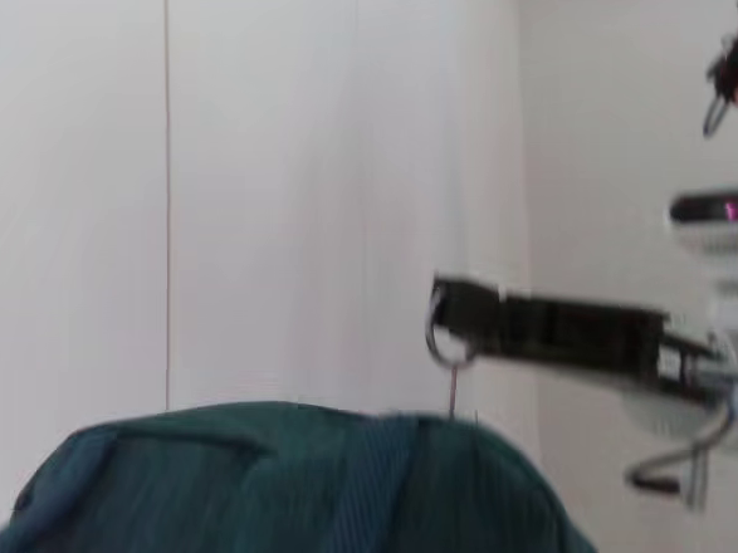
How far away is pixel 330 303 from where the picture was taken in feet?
2.81

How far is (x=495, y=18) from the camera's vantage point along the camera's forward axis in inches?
58.48

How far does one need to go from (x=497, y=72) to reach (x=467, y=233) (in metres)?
0.39

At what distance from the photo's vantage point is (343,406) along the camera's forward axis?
861 mm

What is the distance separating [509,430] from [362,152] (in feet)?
2.09

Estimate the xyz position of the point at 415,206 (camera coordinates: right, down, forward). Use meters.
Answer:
(0.066, -0.099, 1.083)

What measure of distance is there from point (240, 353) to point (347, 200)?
27.6 cm

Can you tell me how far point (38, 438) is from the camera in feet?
1.70

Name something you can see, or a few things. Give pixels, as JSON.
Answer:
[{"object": "bag", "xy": [297, 488]}]

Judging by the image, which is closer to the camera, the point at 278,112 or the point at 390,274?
the point at 278,112

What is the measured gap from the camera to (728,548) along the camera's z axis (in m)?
1.36

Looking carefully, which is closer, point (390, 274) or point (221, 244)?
point (221, 244)

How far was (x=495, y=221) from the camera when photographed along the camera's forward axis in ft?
4.54

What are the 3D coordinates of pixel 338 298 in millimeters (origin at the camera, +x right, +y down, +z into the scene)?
(-35, 25, 874)

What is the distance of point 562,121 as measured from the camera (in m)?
1.56

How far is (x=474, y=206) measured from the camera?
129.7cm

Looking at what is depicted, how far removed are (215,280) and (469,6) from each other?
88.2 cm

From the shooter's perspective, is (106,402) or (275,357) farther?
(275,357)
